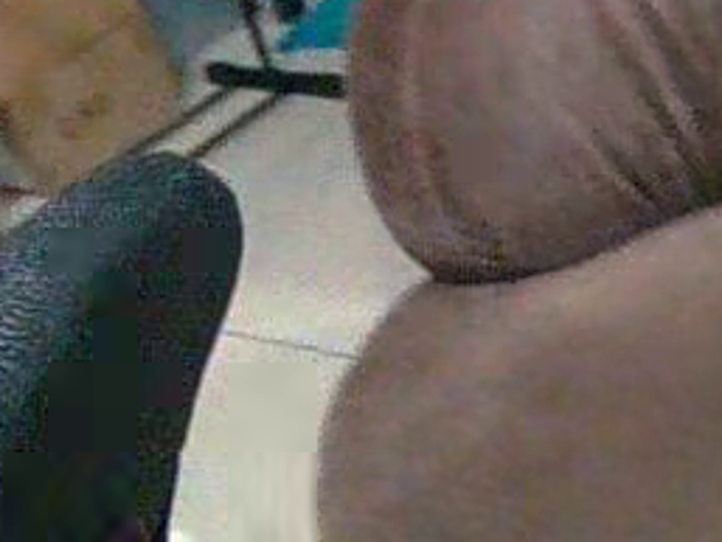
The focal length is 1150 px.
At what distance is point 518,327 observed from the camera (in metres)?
0.779

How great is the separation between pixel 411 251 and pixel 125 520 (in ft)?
2.589

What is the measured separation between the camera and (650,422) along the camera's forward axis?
0.641 m

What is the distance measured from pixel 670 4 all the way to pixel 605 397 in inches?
11.79

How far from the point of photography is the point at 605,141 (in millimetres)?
815

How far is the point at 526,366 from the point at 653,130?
0.215m

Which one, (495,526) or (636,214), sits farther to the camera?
(636,214)

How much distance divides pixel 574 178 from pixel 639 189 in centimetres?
5.7

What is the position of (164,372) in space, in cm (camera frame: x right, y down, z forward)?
(-1.4, 0.7, 8.6)

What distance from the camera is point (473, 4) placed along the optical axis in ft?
2.554

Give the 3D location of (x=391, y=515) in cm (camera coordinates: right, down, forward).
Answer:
(1.9, 13.9, 68.2)

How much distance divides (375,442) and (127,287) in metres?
0.671

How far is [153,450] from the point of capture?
8.5 cm

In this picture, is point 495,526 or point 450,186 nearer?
point 495,526

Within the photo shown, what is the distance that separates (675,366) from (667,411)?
0.043 meters

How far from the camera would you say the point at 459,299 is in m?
0.841

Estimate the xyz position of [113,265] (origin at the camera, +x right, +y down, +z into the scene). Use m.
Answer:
(-0.016, -0.001, 0.079)

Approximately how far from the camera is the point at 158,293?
8.5 centimetres

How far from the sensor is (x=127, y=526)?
0.081m

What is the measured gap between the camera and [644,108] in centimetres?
81.2
